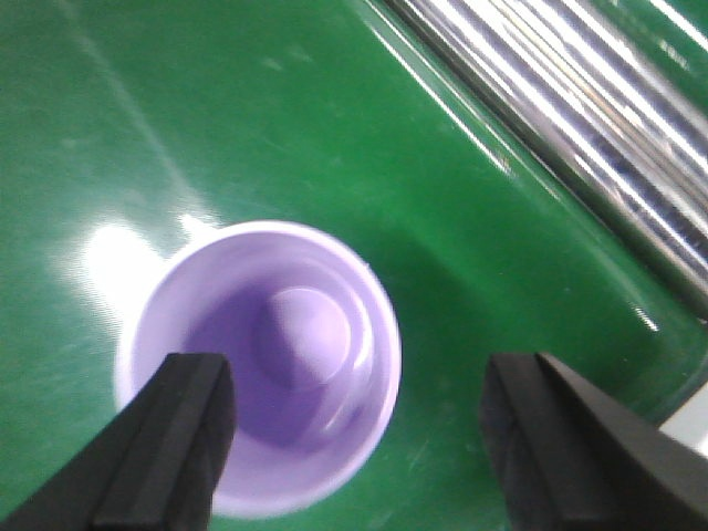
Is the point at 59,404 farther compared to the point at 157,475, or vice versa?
the point at 59,404

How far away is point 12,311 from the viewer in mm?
258

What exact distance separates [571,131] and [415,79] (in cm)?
8.0

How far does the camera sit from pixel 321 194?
26.3 centimetres

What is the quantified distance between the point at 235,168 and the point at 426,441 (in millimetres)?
157

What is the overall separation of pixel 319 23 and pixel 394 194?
3.71 inches

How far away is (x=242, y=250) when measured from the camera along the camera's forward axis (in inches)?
6.89

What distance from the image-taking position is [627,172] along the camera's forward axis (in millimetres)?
263

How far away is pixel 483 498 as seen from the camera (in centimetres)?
24.7

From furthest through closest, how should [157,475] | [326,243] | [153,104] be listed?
1. [153,104]
2. [326,243]
3. [157,475]

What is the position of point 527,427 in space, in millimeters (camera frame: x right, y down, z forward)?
(28, 29, 88)

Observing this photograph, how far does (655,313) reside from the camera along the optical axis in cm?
25.7

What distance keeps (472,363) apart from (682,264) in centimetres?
11.0

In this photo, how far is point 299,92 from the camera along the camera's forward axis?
26.9 centimetres

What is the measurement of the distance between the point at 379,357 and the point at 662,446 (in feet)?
0.33

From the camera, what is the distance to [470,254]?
259 millimetres

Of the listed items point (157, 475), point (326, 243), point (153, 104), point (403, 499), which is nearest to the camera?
point (157, 475)

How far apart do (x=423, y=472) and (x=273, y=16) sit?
0.757ft

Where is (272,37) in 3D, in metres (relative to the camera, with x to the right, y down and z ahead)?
(-0.040, -0.105, 0.273)

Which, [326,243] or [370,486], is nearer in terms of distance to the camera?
[326,243]

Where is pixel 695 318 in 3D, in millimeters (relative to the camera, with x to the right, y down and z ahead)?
(161, 33, 260)

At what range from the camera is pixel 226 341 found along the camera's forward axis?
228 millimetres

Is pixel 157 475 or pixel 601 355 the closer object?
pixel 157 475
